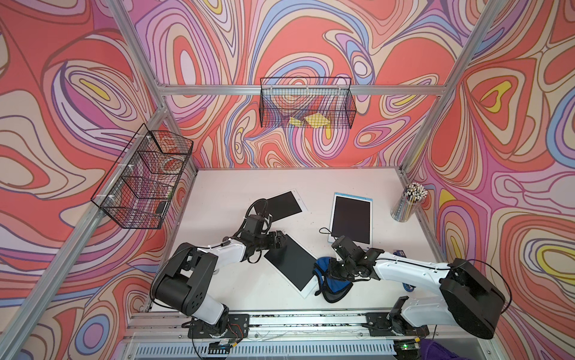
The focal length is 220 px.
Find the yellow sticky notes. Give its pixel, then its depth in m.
(315, 119), 0.923 m
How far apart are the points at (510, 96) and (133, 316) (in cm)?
142.1
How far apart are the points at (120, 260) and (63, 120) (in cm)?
45.1
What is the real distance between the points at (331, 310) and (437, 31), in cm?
106.4
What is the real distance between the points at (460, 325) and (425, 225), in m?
0.666
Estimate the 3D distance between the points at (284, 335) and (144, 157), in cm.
79.5
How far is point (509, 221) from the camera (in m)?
0.666
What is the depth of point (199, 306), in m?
0.476
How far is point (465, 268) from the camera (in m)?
0.459
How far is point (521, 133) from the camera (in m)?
0.631
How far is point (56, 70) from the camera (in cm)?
52.9
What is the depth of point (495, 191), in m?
0.709
